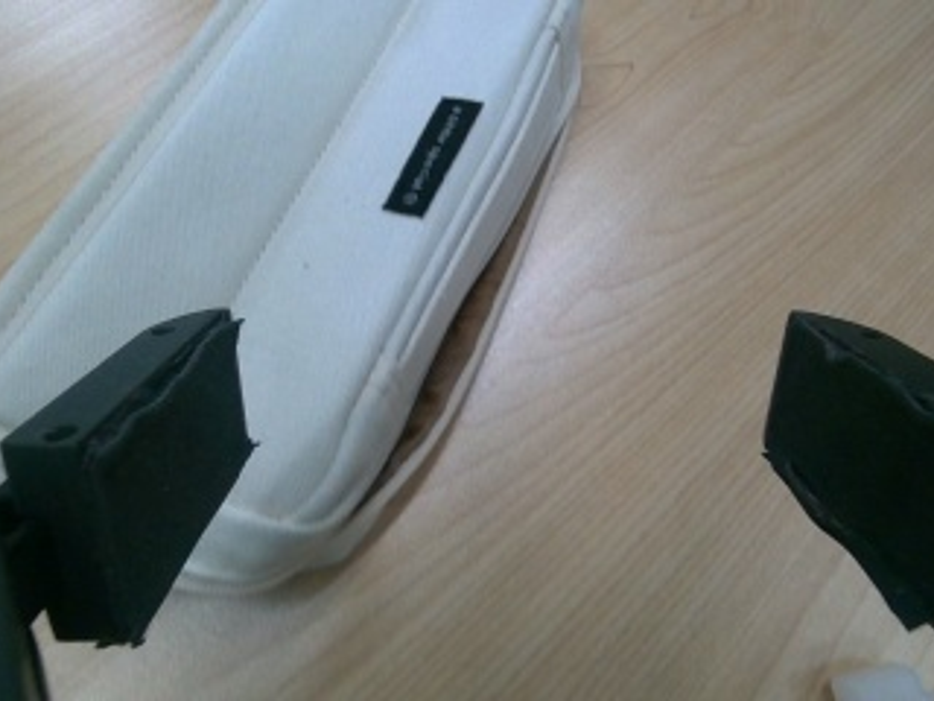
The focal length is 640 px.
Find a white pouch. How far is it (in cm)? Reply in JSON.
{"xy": [302, 197], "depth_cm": 16.8}
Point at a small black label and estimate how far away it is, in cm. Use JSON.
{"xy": [450, 121], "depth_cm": 16.8}
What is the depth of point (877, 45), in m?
0.254
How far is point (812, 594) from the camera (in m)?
0.175
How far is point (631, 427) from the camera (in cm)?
18.8
